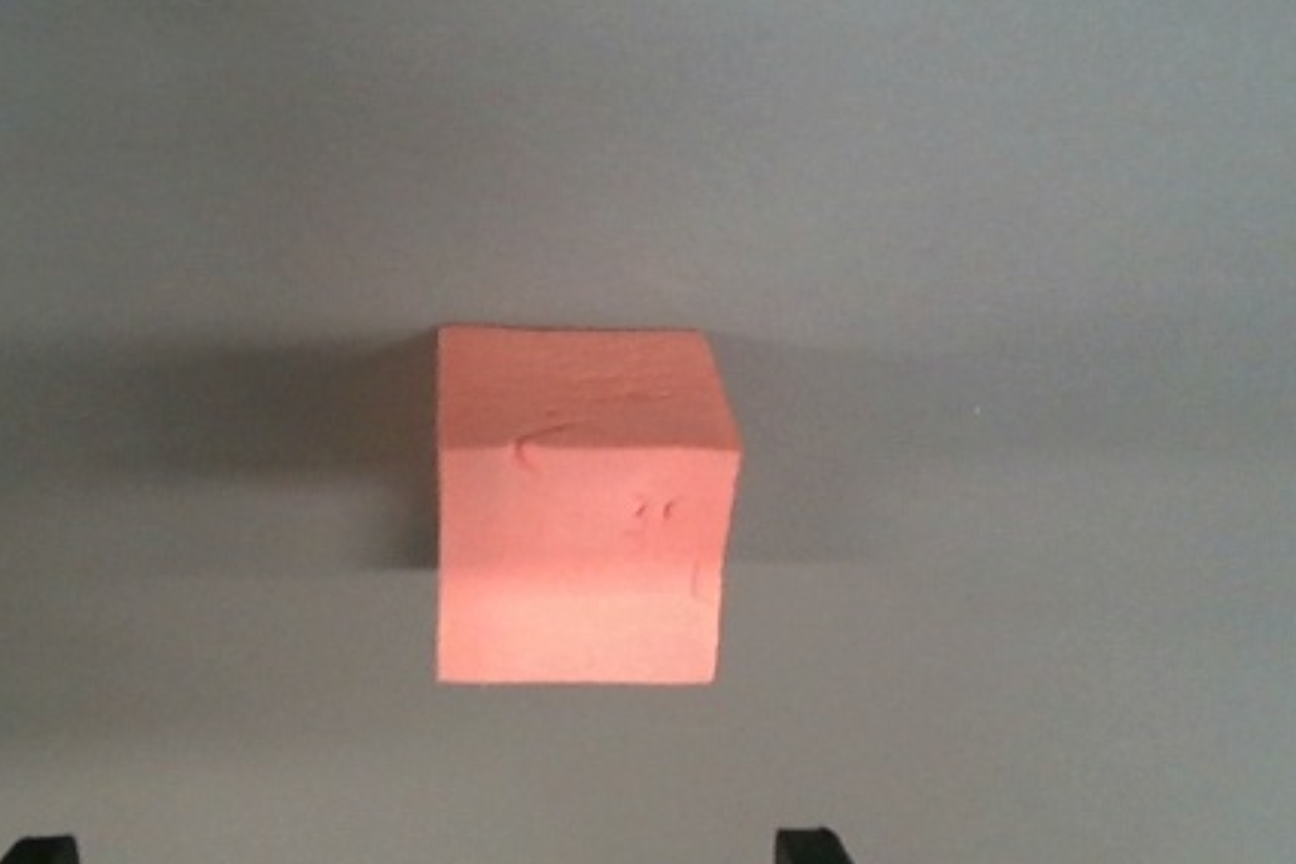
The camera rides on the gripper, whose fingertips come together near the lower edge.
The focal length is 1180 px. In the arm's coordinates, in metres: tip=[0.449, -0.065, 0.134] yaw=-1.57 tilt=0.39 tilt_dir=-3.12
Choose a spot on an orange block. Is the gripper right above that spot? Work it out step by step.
Orange block: pixel (579, 506)
Spot straight below the gripper: (448, 508)
Offset right in the picture ≈ 0.026 m
Offset up in the picture ≈ 0.000 m
Picture right, in the arm's axes = (cos(yaw), sin(yaw)) = (cos(-1.57), sin(-1.57)) = (0.001, -1.000)
Picture up, in the arm's axes = (-sin(yaw), cos(yaw)) = (1.000, 0.001)
Move = offset right × picture right + offset up × picture up = 0.026 × (0.001, -1.000) + 0.000 × (1.000, 0.001) = (0.000, -0.026) m
Target = tip + move = (0.449, -0.065) + (0.000, -0.026) = (0.449, -0.091) m
Length of the move = √(0.000² + (-0.026)²) = 0.026 m
Lined up (within 0.02 m)? 0.026 ≥ 0.02, so no
